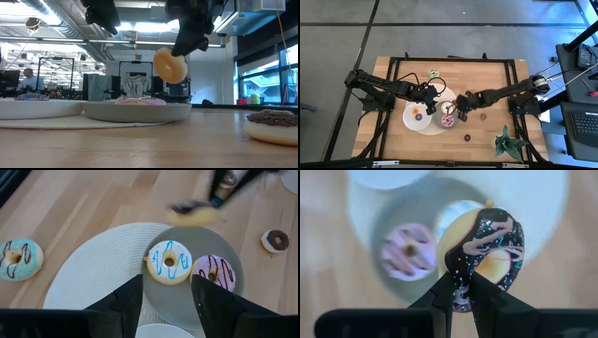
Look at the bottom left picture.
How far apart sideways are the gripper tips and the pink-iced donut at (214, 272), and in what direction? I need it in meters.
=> 0.108 m to the right.
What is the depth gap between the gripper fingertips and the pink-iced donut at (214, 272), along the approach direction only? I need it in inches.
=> 6.0 in.
